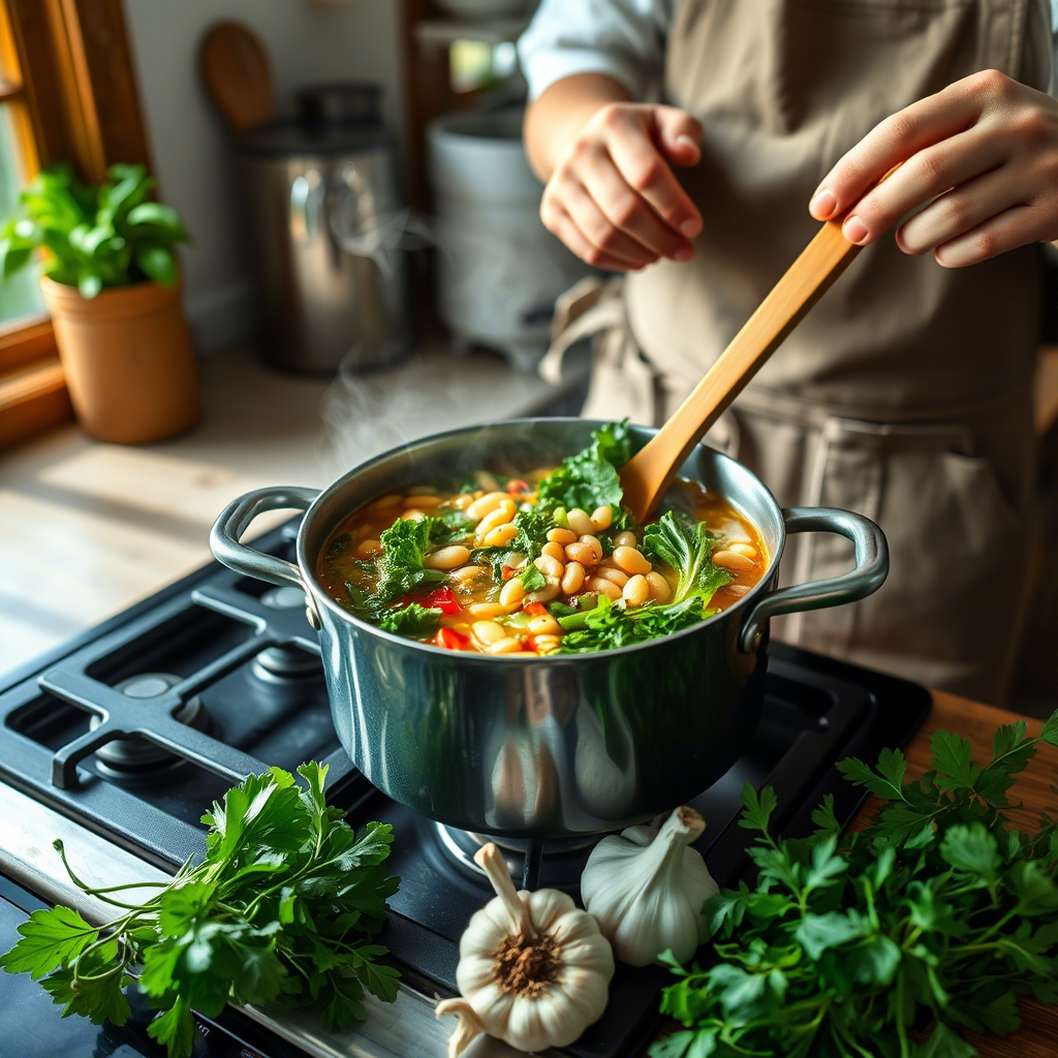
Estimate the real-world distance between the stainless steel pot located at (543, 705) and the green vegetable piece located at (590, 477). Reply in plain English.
Estimated: 20.5 cm.
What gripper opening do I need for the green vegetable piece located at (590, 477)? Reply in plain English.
I'd say 4.8 cm.
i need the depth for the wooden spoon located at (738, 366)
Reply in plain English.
About 85.1 cm.
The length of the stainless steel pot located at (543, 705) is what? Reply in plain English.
It measures roughly 28.9 cm.
